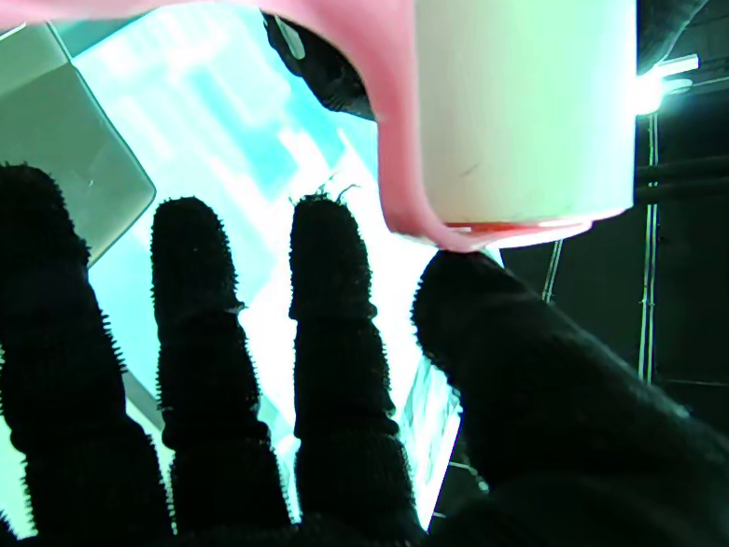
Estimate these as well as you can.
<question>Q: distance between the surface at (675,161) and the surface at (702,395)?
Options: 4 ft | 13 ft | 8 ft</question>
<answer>4 ft</answer>
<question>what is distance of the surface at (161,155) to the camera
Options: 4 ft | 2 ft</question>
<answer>2 ft</answer>
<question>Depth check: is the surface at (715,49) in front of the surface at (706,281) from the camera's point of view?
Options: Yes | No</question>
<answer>No</answer>
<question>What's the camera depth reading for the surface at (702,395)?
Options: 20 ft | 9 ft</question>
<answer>9 ft</answer>
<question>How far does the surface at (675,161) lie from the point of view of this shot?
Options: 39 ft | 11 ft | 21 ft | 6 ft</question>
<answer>11 ft</answer>
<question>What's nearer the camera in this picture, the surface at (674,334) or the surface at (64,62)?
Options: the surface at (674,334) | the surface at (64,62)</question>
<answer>the surface at (64,62)</answer>
